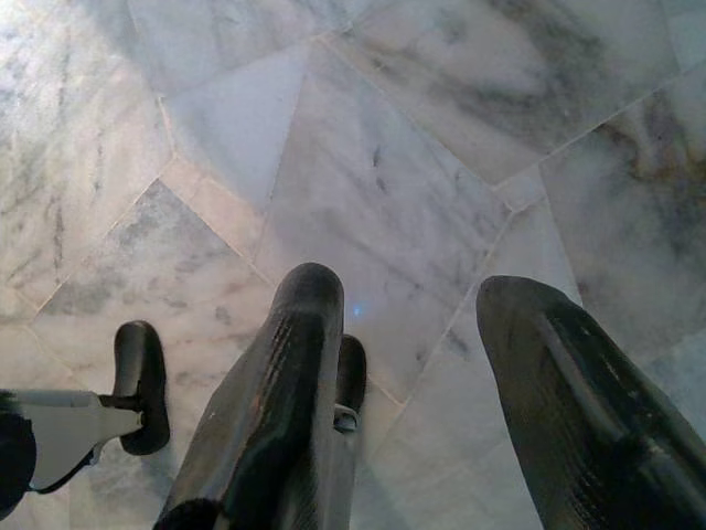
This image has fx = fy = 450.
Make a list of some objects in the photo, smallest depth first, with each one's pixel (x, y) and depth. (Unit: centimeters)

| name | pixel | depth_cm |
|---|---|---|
| black caster wheel | [18, 446] | 41.3 |
| black caster wheel | [140, 374] | 65.2 |

